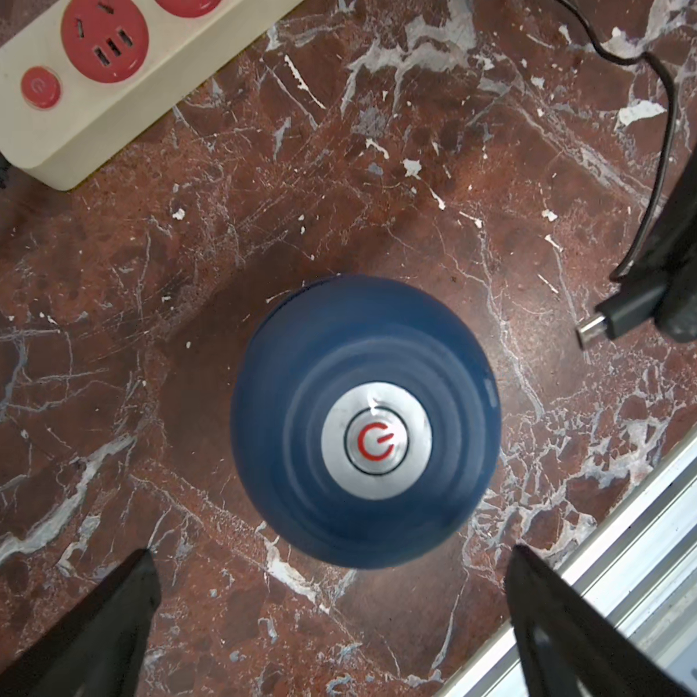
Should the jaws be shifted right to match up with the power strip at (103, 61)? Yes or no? No.
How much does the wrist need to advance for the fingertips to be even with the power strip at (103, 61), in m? 0.144
